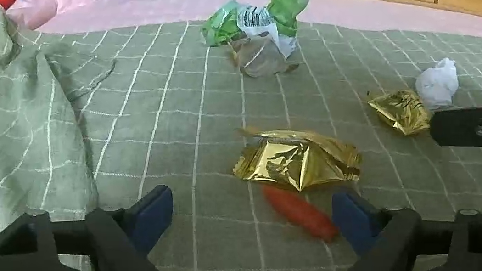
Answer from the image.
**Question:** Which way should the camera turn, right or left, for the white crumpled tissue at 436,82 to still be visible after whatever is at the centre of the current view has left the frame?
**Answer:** right

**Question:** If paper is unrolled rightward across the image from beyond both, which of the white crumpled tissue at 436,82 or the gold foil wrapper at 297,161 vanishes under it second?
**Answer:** the white crumpled tissue

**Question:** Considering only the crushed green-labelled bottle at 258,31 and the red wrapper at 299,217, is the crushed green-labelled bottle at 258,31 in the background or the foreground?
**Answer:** the background

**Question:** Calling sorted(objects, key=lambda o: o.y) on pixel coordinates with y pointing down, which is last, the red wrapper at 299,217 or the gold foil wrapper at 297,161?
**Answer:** the red wrapper

